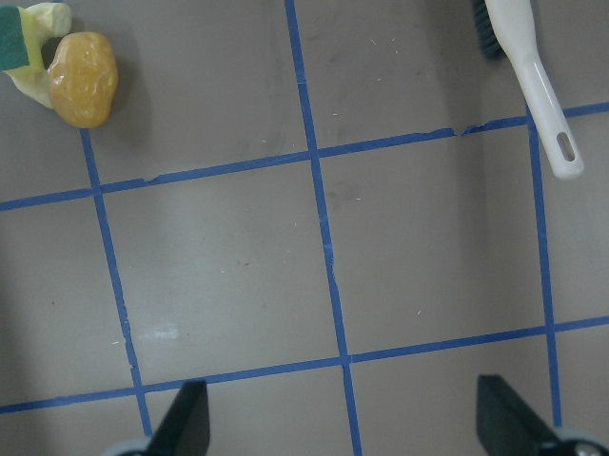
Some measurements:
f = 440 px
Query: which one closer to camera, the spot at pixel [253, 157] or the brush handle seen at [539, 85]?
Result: the brush handle seen at [539, 85]
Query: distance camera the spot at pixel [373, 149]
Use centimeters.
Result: approx. 48 centimeters
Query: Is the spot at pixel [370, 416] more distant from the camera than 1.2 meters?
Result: no
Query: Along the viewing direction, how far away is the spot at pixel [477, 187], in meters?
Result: approx. 0.48 meters
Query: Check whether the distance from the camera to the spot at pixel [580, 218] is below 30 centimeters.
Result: no
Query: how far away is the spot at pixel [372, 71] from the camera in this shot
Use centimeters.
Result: approx. 47 centimeters
